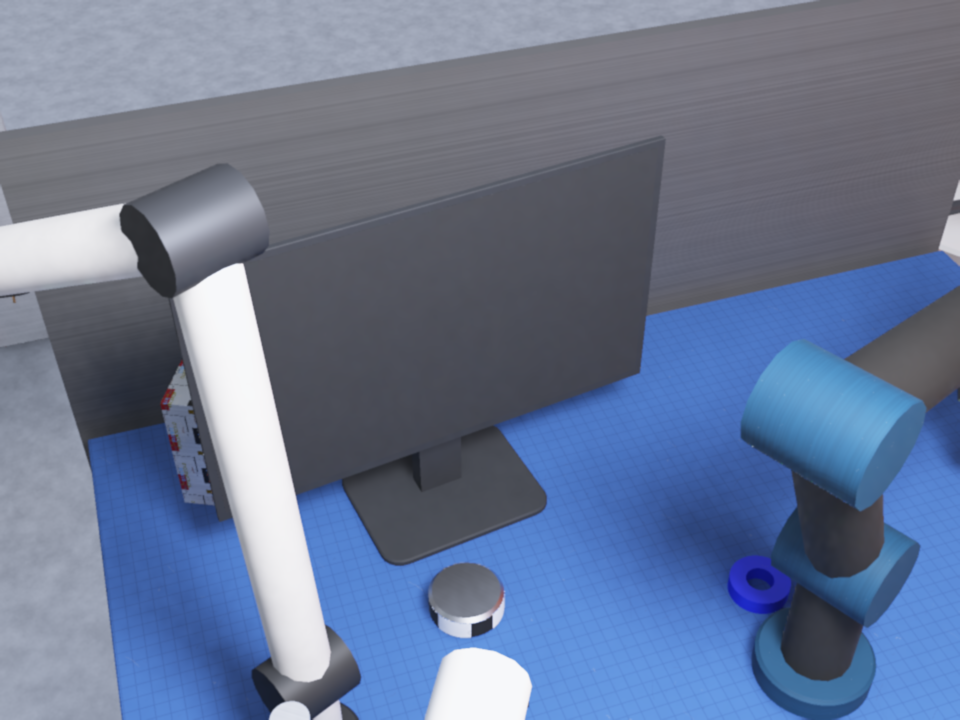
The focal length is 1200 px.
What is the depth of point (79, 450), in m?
2.875
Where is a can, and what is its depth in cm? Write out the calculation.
Position in the image: (466, 600)
Opposite edges: (466, 562), (466, 637)
Size in pixels = 637 − 562 = 75 px
Physical size ≈ 8.6 cm
Distance from the camera = focal length × physical size / size in pixels = 1200 × 8.6 / 75 = 137.6 cm
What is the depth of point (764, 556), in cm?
141.4
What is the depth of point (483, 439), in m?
1.549
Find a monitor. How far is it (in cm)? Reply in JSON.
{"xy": [449, 341], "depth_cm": 133.1}
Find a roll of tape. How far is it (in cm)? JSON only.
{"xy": [755, 596], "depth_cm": 134.6}
